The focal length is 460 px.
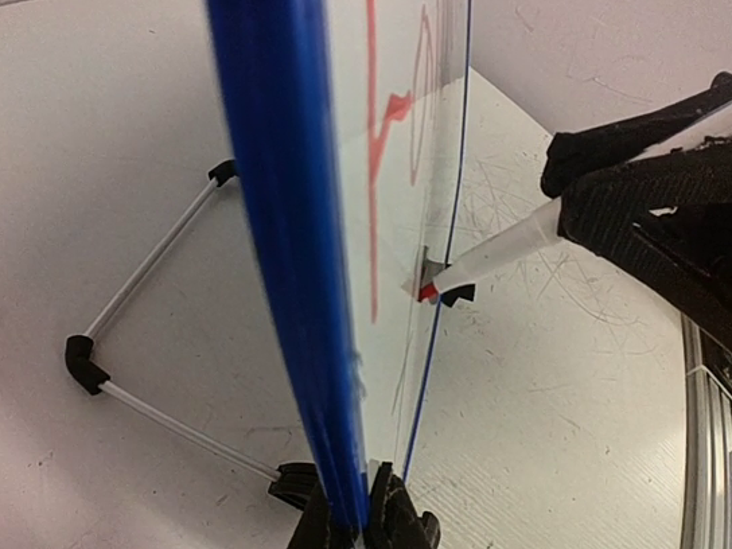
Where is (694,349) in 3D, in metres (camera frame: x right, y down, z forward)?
(0.405, 0.095, 0.461)

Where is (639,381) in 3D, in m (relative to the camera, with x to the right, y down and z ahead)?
(0.250, 0.099, 0.361)

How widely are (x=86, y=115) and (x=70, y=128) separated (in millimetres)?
17

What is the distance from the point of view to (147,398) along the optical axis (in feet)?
0.57

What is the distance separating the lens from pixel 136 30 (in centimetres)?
32.4

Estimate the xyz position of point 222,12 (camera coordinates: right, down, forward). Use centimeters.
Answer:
(-1.1, -2.0, 3.0)

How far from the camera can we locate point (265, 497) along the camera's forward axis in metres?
0.17

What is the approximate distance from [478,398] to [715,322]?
174 millimetres

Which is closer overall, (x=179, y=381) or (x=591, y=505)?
(x=179, y=381)

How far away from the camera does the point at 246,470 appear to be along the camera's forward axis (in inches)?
6.92

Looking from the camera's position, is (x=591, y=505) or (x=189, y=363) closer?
(x=189, y=363)

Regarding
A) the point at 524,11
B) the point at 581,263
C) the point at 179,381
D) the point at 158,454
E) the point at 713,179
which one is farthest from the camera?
the point at 524,11

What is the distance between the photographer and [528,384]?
0.29m

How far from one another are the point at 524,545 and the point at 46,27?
0.49 m

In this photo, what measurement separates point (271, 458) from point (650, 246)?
6.48 inches

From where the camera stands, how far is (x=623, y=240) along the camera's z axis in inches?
3.95

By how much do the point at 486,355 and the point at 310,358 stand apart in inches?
9.82

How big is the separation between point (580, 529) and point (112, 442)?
0.26 metres

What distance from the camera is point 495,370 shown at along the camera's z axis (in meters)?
0.28

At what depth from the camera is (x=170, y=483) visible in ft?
0.52

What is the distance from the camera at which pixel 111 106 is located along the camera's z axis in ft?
0.85

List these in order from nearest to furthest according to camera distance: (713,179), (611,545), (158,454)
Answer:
(713,179) → (158,454) → (611,545)

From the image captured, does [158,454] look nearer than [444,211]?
Yes
